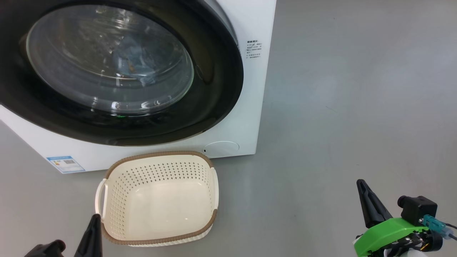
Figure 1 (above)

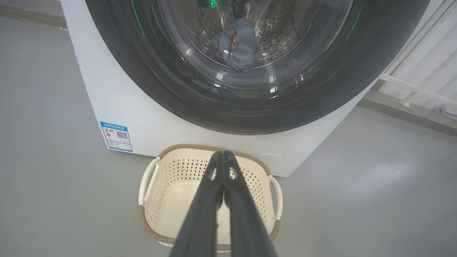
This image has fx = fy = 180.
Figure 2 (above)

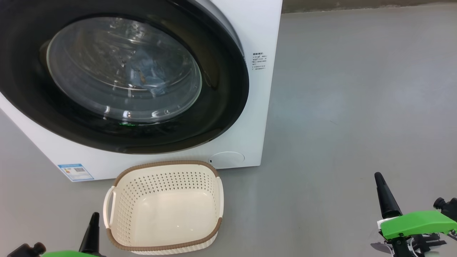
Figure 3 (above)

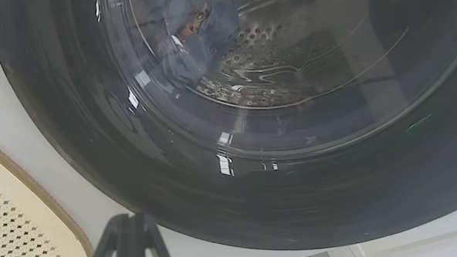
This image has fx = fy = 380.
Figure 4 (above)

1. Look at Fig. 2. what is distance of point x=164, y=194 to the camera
approximately 453 millimeters
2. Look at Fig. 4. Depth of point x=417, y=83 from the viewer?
approximately 341 millimeters
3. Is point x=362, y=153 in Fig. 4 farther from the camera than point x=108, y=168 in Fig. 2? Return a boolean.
false
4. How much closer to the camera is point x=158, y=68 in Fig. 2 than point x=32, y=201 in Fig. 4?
113 millimeters
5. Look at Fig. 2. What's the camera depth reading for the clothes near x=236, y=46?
approximately 365 millimeters
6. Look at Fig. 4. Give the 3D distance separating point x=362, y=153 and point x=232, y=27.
approximately 176 millimeters
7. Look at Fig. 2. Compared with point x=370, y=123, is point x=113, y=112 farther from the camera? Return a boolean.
false
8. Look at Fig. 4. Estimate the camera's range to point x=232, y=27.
approximately 410 millimeters
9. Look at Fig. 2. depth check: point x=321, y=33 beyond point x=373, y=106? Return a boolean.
false
